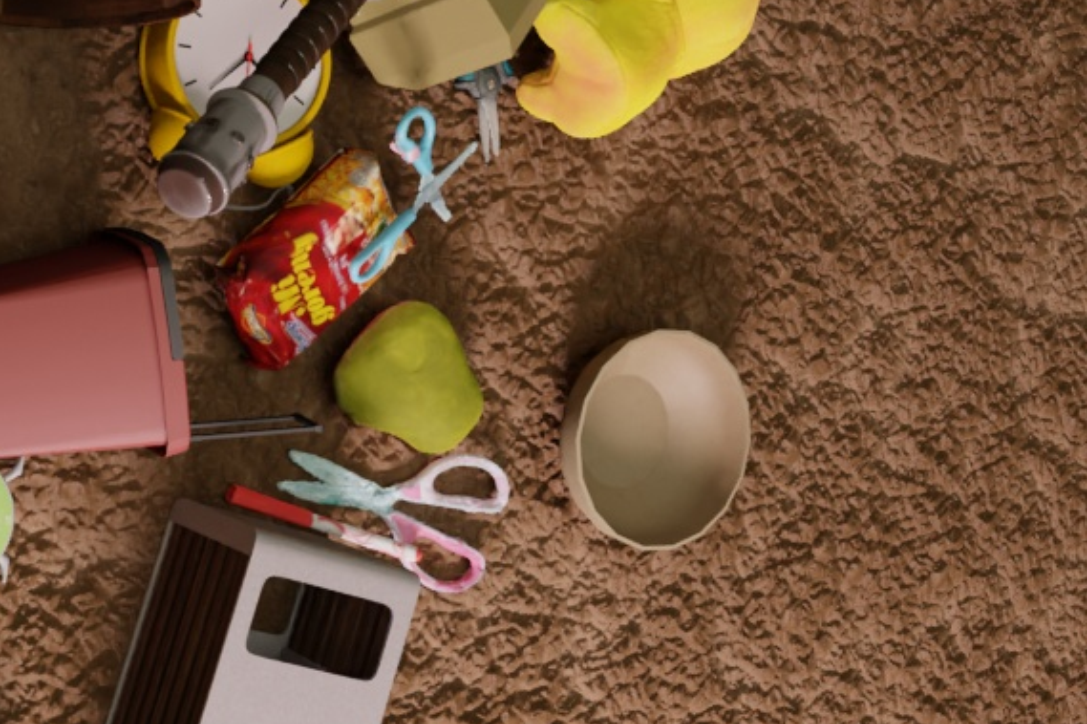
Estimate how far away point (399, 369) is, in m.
1.099
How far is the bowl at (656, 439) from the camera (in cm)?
121.5
